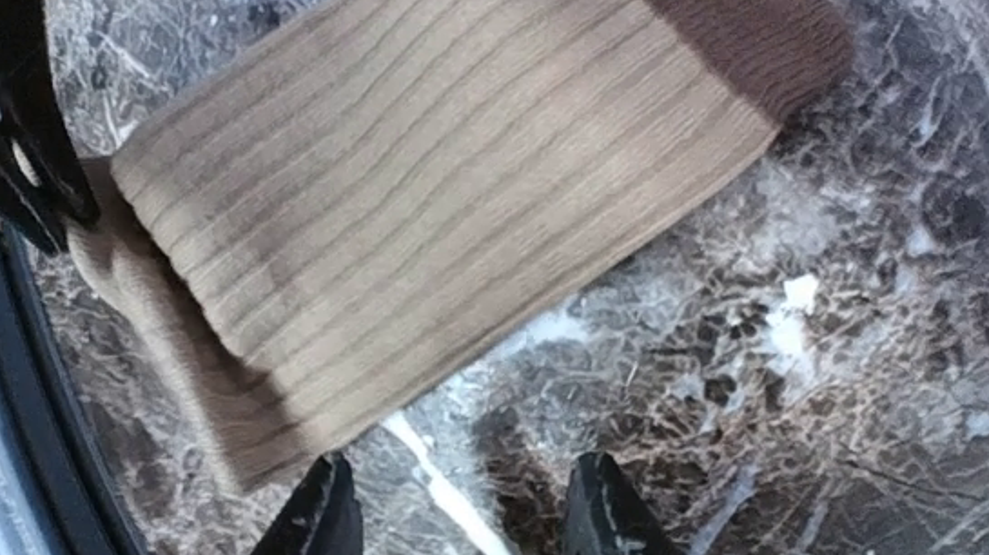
**Which way is the tan ribbed sock at (574,51) from the fingertips, left or right, and how far?**
2 centimeters right.

**Along the approach axis only, how far from the fingertips to the tan ribbed sock at (574,51)?
a: 6 centimeters
b: 3 centimeters
c: 1 centimeter**
a

